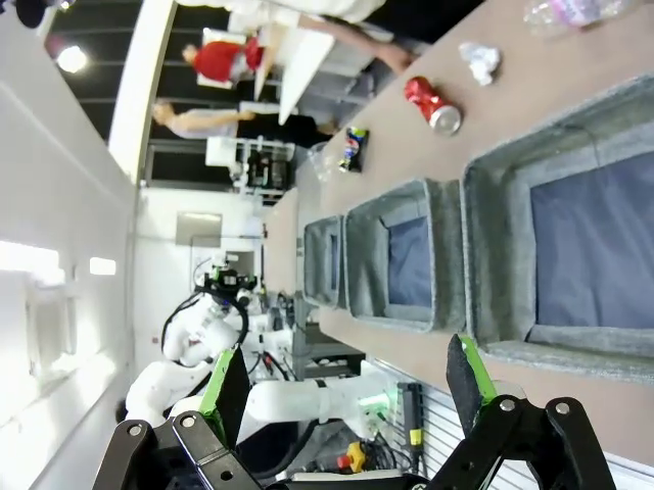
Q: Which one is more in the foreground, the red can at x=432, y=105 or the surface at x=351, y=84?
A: the red can at x=432, y=105
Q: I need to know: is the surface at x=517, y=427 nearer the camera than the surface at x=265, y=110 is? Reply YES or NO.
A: YES
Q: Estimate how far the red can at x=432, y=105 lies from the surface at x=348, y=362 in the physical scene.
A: 2.02 meters
